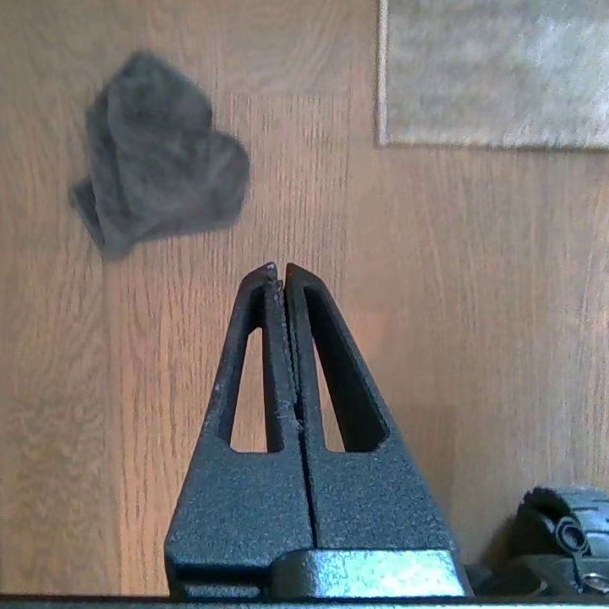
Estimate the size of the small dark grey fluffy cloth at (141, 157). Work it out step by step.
Actual size ≈ 16.8 cm
Opposite edges: (97, 96), (195, 232)
Size in the image = √((195 - 97)² + (232 - 96)²) = 168 px
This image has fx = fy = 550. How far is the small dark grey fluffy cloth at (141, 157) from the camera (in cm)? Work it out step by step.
Depth = focal length · actual size / size in the image = 550 · 16.8 / 168 = 55.0 cm
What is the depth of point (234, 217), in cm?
57.1
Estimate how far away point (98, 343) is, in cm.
58.1
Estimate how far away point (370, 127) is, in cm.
56.2
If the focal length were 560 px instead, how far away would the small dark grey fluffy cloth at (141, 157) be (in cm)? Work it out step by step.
Depth = focal length · actual size / size in the image = 560 · 16.8 / 168 = 56.0 cm
